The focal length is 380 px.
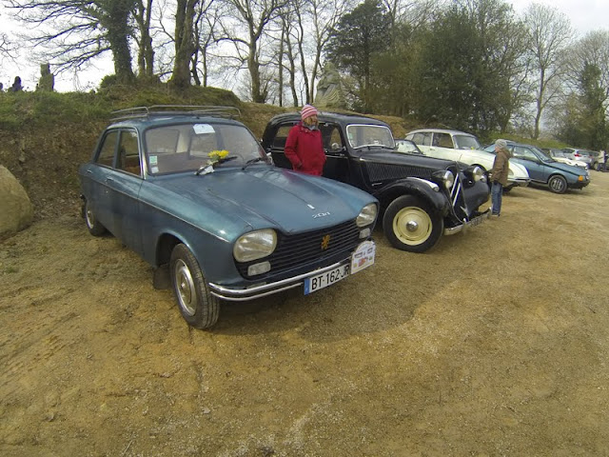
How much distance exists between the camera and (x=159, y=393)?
2523 mm

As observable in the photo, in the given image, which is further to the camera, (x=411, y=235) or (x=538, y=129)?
(x=538, y=129)

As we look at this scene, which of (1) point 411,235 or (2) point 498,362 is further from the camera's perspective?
(1) point 411,235

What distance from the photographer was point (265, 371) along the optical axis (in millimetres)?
2768

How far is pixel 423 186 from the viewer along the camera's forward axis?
516 centimetres

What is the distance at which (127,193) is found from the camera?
3771 mm

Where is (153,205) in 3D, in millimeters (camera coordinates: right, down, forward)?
(-1311, -203, 3309)

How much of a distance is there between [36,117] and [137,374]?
7.74 meters

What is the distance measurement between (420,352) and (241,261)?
63.9 inches

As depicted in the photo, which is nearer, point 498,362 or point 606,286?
point 498,362

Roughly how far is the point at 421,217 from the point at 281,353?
317 centimetres

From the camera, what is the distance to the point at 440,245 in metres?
5.77

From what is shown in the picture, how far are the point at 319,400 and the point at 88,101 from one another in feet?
33.7

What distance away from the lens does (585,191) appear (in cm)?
1352

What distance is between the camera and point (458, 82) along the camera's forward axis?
68.7ft

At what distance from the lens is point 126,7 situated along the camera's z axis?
12578 millimetres

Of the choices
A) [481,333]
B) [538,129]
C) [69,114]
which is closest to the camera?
[481,333]

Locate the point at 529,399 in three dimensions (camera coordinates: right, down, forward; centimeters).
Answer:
(155, 117, 262)

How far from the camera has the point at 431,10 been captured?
93.4 ft

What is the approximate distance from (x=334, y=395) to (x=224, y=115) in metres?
3.63

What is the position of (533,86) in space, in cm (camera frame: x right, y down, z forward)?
(1903, -1183, 3164)

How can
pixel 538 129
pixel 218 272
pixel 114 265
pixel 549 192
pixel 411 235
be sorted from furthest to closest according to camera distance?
1. pixel 538 129
2. pixel 549 192
3. pixel 411 235
4. pixel 114 265
5. pixel 218 272

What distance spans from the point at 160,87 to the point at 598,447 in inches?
531
